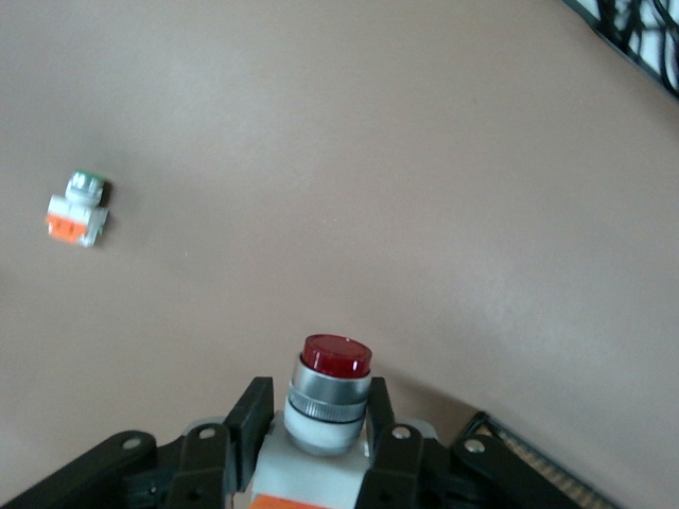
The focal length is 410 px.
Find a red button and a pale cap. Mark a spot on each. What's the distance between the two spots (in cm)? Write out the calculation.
Red button: at (334, 358), depth ≈ 13.1 cm
Pale cap: at (79, 210), depth ≈ 36.3 cm
Gap across the image ≈ 24.4 cm
Depth gap = 36.3 - 13.1 = 23.2 cm
Total distance = sqrt(gap across the image^2 + depth gap^2) = sqrt(24.4^2 + 23.2^2) = 33.7 cm
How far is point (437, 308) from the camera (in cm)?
41.2
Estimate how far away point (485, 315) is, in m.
0.415
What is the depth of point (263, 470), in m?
0.127
